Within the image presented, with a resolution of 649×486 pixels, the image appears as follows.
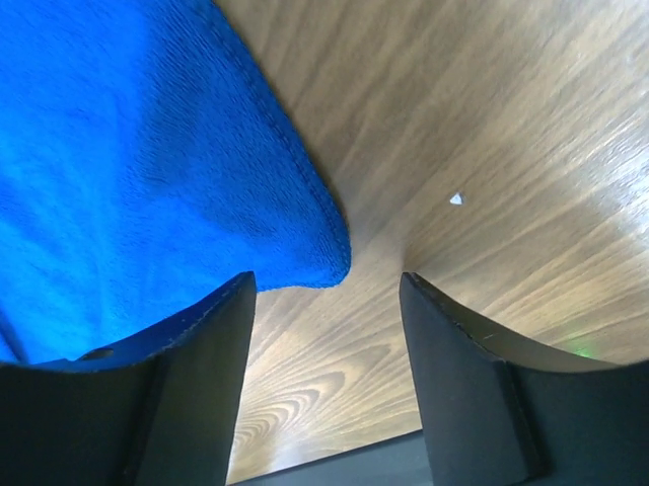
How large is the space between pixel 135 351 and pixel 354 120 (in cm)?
8.1

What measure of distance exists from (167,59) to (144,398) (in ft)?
0.280

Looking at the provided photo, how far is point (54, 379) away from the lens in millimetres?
43

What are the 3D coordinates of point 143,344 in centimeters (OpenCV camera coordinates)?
(-4.1, 2.2, 7.8)

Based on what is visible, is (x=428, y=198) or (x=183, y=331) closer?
(x=183, y=331)

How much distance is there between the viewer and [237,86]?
0.352 feet

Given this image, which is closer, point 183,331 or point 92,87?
point 183,331

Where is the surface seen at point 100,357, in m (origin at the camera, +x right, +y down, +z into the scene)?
(-0.045, 0.022, 0.069)

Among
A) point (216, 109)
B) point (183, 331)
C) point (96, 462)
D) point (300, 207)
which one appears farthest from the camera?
point (300, 207)

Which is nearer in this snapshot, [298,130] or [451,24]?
[451,24]

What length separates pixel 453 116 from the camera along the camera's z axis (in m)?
0.106

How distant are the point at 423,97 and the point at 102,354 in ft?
0.311

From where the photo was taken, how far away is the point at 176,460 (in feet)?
0.250

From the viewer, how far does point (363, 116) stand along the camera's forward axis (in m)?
0.111

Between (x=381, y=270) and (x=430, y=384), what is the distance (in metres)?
0.056

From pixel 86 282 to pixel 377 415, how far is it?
0.191m

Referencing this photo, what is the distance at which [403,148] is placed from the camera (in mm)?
116

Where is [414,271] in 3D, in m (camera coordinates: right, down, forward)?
(0.027, 0.013, 0.151)

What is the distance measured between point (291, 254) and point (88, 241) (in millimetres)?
96

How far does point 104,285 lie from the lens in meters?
0.188

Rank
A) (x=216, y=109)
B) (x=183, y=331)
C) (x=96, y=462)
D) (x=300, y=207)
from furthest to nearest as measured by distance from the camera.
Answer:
(x=300, y=207) → (x=216, y=109) → (x=183, y=331) → (x=96, y=462)

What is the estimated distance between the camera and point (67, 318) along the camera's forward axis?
0.750ft

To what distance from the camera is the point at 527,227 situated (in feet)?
0.414
